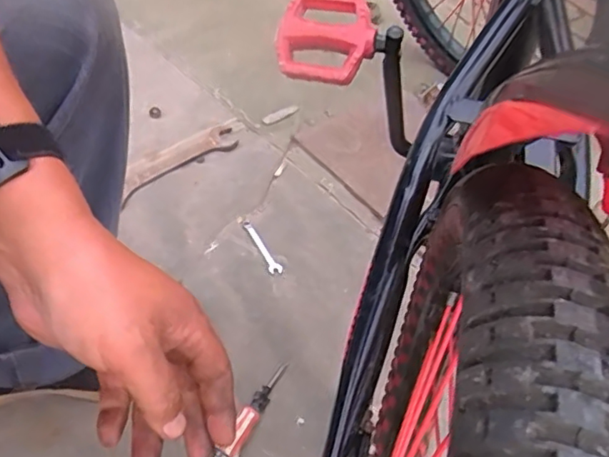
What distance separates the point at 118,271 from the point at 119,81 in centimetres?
21.4

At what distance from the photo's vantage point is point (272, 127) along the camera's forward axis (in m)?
0.98

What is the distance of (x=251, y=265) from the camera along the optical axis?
79.2 centimetres

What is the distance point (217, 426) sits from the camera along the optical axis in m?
0.33

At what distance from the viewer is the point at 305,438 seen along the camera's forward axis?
639 millimetres

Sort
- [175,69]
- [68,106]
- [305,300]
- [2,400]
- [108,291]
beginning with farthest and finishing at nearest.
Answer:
[175,69]
[305,300]
[2,400]
[68,106]
[108,291]

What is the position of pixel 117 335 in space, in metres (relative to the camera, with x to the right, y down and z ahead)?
(-0.091, 0.052, 0.271)

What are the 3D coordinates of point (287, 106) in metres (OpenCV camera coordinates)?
(-0.033, -0.213, 1.018)

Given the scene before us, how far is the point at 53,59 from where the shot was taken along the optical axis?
0.38 meters

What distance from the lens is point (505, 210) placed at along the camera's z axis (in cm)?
21.9

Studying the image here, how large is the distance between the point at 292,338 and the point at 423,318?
294mm

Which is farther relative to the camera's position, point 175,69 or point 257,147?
point 175,69

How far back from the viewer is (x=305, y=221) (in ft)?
2.81

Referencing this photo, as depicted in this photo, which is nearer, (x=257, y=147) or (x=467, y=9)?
(x=257, y=147)

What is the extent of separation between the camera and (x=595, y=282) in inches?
7.03

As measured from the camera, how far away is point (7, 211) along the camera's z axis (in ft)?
0.91

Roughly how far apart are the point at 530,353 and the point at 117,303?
0.638 feet

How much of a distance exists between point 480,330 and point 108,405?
0.24 metres

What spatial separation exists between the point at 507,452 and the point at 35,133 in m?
0.27

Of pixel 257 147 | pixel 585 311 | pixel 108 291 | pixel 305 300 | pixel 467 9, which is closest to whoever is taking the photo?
pixel 585 311

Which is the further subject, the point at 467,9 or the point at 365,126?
the point at 467,9

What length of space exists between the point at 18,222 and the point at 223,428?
16.2 cm

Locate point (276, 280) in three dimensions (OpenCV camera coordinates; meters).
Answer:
(-0.039, 0.073, 0.775)
